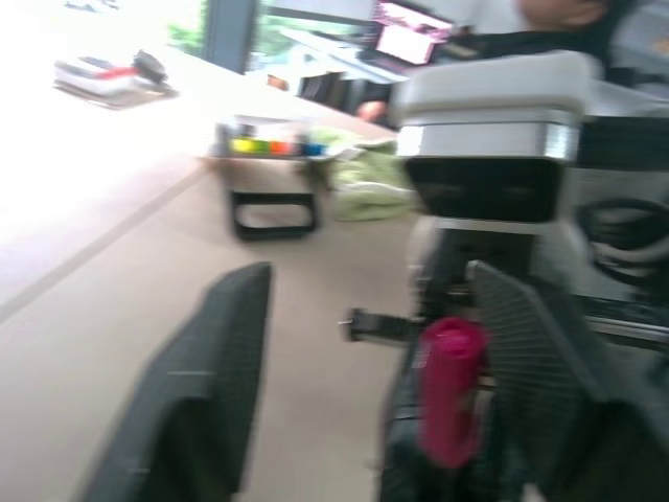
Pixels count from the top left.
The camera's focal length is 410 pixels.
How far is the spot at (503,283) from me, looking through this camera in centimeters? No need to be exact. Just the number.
9
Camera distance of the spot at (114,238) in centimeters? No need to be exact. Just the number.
28
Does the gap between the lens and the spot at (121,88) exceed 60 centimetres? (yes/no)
no
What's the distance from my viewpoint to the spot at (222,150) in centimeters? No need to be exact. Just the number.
31
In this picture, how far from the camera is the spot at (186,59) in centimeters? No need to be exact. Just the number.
67
